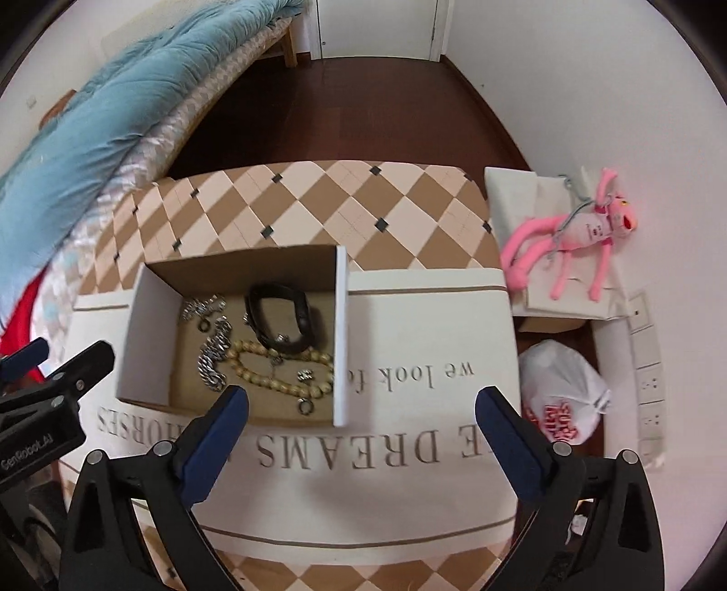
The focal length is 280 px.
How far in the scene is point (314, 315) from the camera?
244 millimetres

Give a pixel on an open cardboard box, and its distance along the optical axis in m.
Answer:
[341, 336], 0.166 m

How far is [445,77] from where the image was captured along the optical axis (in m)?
1.294

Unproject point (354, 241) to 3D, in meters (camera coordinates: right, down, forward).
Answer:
(-0.006, -0.068, 0.274)

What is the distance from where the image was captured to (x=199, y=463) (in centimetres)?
6.6

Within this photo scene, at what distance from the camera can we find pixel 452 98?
1170mm

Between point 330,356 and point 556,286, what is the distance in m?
0.560

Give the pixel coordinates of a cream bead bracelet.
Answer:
(281, 368)

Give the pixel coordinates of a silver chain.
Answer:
(214, 359)

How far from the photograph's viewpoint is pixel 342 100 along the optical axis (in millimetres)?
1129

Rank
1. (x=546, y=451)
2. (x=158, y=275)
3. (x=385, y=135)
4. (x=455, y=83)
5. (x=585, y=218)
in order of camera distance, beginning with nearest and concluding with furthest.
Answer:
(x=546, y=451) < (x=158, y=275) < (x=585, y=218) < (x=385, y=135) < (x=455, y=83)

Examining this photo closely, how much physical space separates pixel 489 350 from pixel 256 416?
8.35 inches

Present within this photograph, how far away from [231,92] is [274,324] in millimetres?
1879

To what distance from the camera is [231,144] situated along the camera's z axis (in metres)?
1.012

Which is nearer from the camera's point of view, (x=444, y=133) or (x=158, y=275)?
(x=158, y=275)

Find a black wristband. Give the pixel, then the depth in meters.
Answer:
(281, 322), 0.242 meters

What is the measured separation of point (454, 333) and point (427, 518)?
6.53 inches

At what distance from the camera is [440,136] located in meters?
1.019

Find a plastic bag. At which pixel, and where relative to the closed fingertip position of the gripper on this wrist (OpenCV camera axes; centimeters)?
[563, 395], offset (45.3, 15.6, 35.6)

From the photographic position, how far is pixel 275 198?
11.66 inches

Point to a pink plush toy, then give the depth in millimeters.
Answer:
(586,237), 495 millimeters

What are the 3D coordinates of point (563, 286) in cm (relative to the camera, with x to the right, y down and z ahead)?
(47.1, -5.3, 52.6)

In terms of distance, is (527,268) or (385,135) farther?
(385,135)
